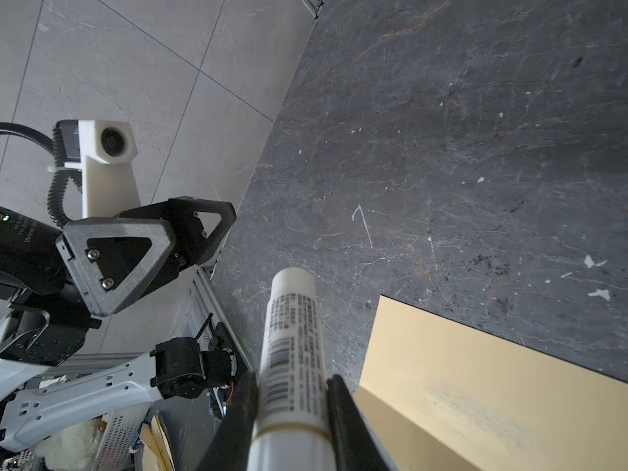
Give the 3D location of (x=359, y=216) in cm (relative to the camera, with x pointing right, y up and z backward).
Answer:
(6.6, 2.7, -40.1)

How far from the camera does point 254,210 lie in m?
0.610

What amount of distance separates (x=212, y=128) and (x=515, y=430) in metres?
0.710

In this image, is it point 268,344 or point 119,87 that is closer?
point 268,344

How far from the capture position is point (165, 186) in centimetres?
62.2

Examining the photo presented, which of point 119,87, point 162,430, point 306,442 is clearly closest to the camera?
point 306,442

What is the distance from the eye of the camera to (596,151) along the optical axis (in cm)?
24.6

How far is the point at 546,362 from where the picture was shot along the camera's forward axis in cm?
23.6

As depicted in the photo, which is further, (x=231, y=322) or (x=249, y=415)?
(x=231, y=322)

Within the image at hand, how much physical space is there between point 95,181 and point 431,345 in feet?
1.140

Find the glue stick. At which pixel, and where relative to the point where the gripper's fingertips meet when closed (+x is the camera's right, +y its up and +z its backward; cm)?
(293, 346), offset (0.0, 1.2, -0.3)

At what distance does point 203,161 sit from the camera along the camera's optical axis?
65.5cm

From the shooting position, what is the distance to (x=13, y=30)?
39.9cm

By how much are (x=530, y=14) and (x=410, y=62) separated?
0.133 meters

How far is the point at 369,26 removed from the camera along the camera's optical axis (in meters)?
0.480

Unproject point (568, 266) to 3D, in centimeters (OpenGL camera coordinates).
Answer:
(21.4, -2.5, -24.1)

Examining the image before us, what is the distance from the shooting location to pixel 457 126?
0.333m

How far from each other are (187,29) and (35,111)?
323 mm
